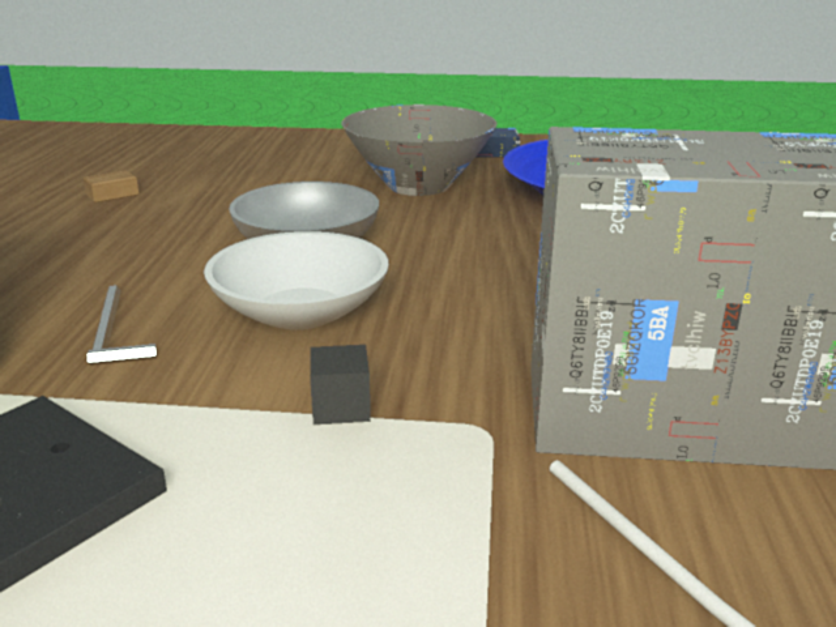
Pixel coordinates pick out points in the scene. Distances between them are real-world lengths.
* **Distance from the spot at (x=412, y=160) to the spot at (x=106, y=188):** 8.8 inches
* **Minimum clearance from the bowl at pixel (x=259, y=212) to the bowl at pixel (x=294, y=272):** 0.2 inches
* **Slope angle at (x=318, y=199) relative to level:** 59°
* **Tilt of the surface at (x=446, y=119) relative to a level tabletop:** 59°
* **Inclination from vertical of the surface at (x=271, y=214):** 44°
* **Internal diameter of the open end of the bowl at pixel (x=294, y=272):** 3.4 inches
